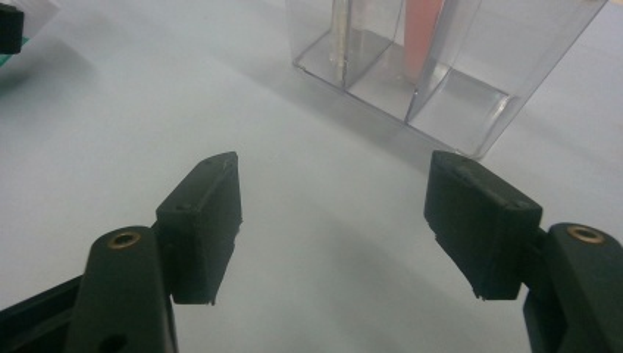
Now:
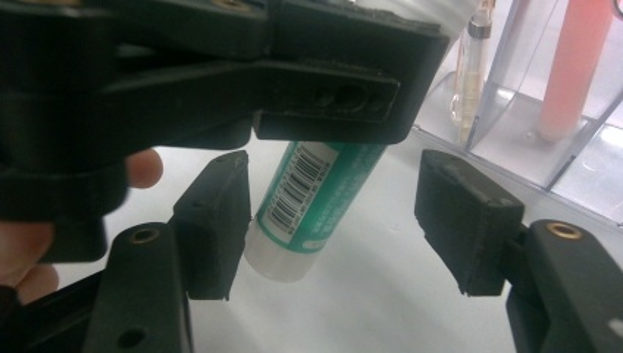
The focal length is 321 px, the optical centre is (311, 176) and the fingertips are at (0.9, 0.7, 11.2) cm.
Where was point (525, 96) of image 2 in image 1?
[399, 46]
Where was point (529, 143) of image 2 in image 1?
[397, 85]
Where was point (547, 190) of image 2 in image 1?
[406, 124]
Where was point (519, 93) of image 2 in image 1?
[394, 43]
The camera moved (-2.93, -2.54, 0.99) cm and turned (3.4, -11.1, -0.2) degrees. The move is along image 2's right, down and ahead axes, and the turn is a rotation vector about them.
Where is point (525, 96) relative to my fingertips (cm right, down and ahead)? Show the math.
Match in image 1: (399, 46)
Lens distortion: small
Without the rotation = (399, 46) rotated by (-3.4, 11.1, 0.2) degrees = (468, 59)
Parallax in x = 468 - 525 = -57 px
Pixels from centre = 468 - 311 = 157 px
Depth = (focal length · move right - pixels from centre · move ahead) / parallax = (321 · (-2.93) - 157 · 0.99) / (-57) = (-940.53 - 155.43) / (-57) = -1095.96 / (-57) = 19.2 cm
Right of the camera ≈ 12.9 cm
Down from the camera ≈ -4.9 cm
From the fingertips = (right, down, depth) - fingertips = (12.9, -4.9, 19.2) - (0.9, 0.7, 11.2) = (12.0, -5.6, 8.0) cm
Is that point where the fingertips would close? no
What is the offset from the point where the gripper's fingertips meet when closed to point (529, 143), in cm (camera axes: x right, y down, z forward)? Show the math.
Match in image 1: (397, 85)
Lens distortion: small
Without the rotation = (397, 85) rotated by (-3.4, 11.1, 0.2) degrees = (467, 100)
Parallax in x = 467 - 529 = -62 px
Pixels from centre = 467 - 311 = 156 px
Depth = (focal length · move right - pixels from centre · move ahead) / parallax = (321 · (-2.93) - 156 · 0.99) / (-62) = (-940.53 - 154.44) / (-62) = -1094.97 / (-62) = 17.7 cm
Right of the camera ≈ 12.2 cm
Down from the camera ≈ -1.8 cm
From the fingertips = (right, down, depth) - fingertips = (12.2, -1.8, 17.7) - (0.9, 0.7, 11.2) = (11.3, -2.5, 6.5) cm
Is that point where the fingertips would close? no
